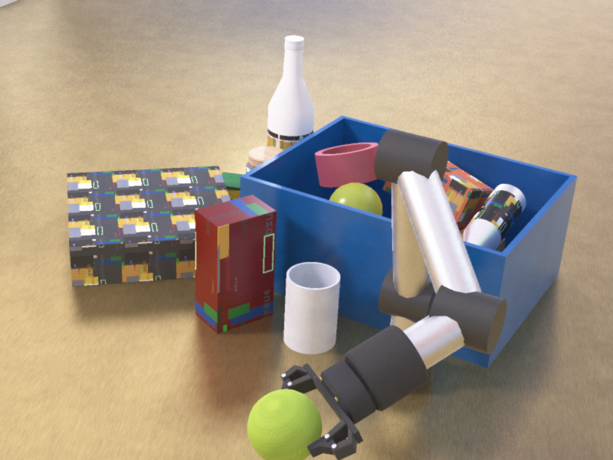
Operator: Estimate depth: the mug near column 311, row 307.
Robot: ~1.28 m.
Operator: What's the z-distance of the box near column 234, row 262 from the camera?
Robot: ~1.31 m.
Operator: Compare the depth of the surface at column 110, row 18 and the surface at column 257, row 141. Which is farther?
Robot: The surface at column 110, row 18.
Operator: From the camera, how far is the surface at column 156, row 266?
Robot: ~1.45 m.
